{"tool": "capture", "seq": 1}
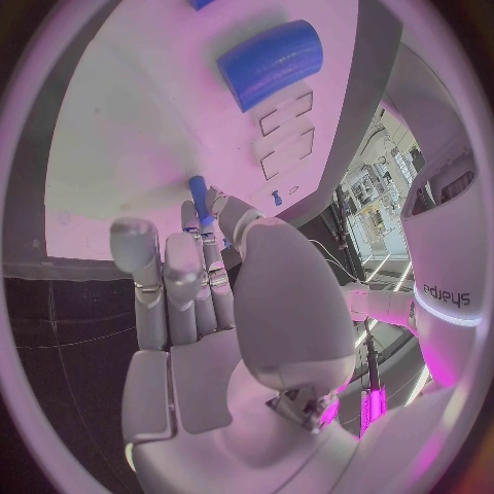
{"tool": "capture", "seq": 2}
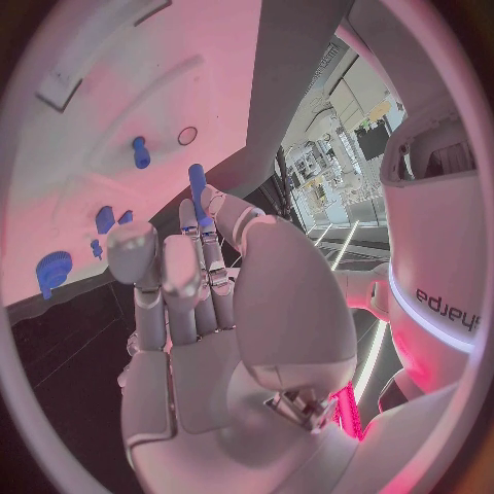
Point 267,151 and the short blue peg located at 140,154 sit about 30.6 cm from each other.
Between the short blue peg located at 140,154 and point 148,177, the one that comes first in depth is the short blue peg located at 140,154.
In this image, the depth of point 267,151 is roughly 31.9 cm.
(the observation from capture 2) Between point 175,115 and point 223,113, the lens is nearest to point 175,115.
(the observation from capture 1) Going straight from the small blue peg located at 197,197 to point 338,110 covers 19.6 cm.
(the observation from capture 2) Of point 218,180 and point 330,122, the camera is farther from point 330,122.
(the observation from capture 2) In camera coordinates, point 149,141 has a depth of 9.7 cm.
